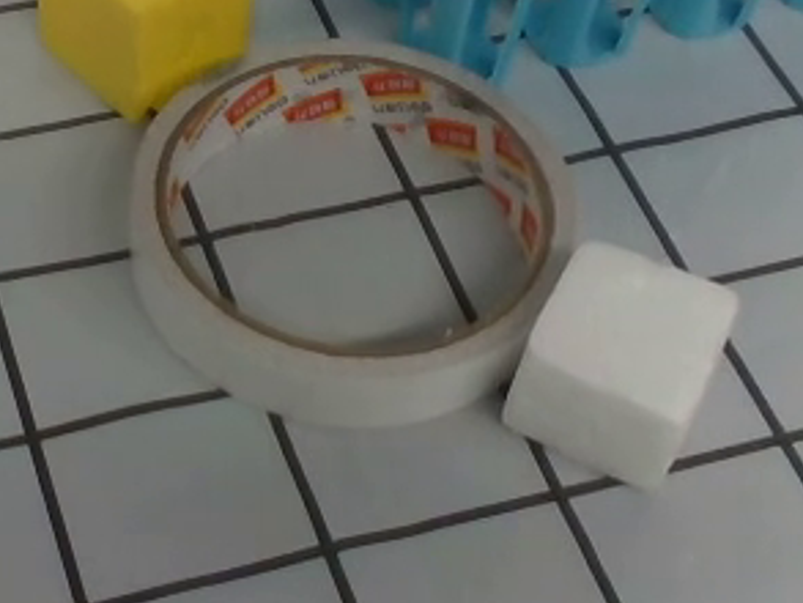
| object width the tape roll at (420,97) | 0.094m |
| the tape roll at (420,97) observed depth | 0.388m |
